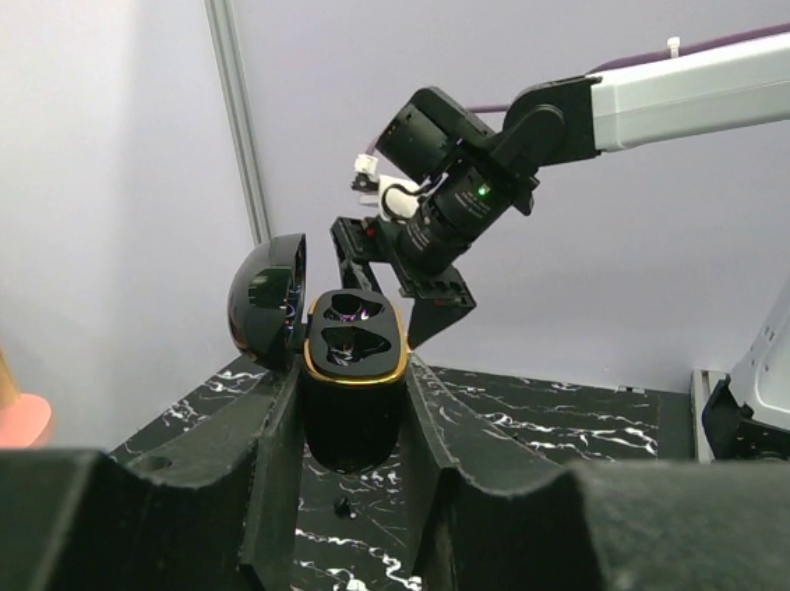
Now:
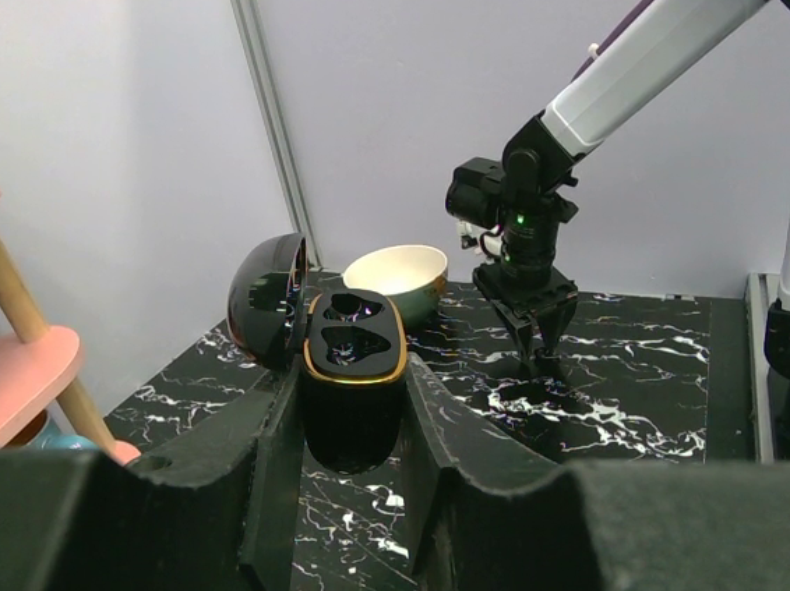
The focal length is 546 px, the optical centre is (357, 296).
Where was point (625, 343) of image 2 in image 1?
[581, 432]
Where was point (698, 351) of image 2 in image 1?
[647, 443]
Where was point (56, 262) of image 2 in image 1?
[32, 330]
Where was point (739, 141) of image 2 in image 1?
[678, 249]
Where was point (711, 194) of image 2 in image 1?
[656, 295]
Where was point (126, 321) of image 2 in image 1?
[95, 390]
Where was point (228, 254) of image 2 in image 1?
[202, 328]
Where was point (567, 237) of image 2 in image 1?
[527, 327]
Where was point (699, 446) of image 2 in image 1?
hidden
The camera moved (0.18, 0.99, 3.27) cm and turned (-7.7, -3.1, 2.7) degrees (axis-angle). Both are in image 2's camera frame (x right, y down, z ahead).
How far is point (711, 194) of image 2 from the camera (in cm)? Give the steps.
Same point in image 1: (656, 295)
Lens distortion: small
With the camera's turn undone = (656, 295) rotated by (7.7, 3.1, -2.7) degrees = (697, 204)
Parallax in x = 697 - 711 = -14 px
Pixels from centre = 697 - 357 = 340 px
Depth = (focal length × move right - pixels from centre × move ahead) / parallax = (546 × 0.18 - 340 × 3.27) / (-14) = (98.28 - 1111.8) / (-14) = -1013.52 / (-14) = 72.4 cm
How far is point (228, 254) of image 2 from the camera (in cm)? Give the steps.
Same point in image 1: (202, 328)
Lens distortion: small
With the camera's turn undone = (202, 328) rotated by (7.7, 3.1, -2.7) degrees = (233, 261)
Parallax in y = 261 - 254 = 7 px, too small to triangulate
Depth ≈ 92.5 cm
